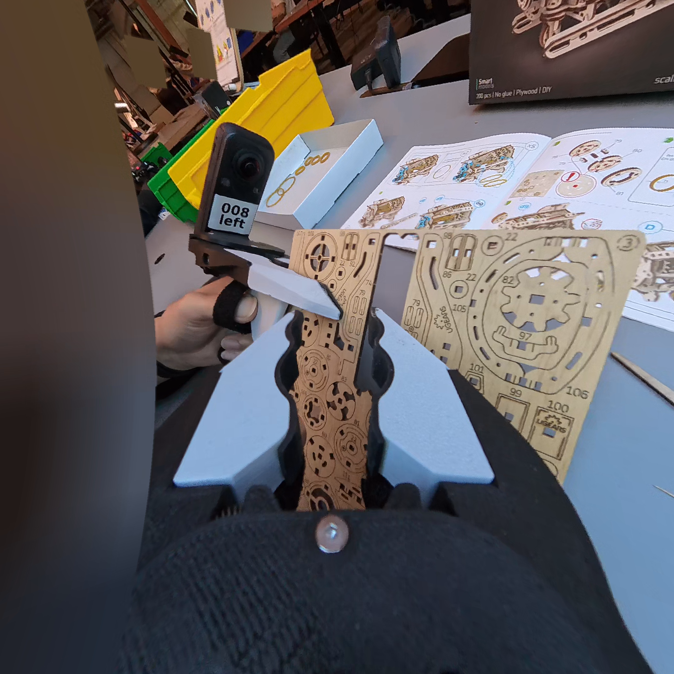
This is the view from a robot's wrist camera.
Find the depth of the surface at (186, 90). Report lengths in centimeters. 414.7
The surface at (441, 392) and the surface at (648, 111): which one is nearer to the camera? surface at (441, 392)
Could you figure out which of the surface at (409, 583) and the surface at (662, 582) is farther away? surface at (662, 582)
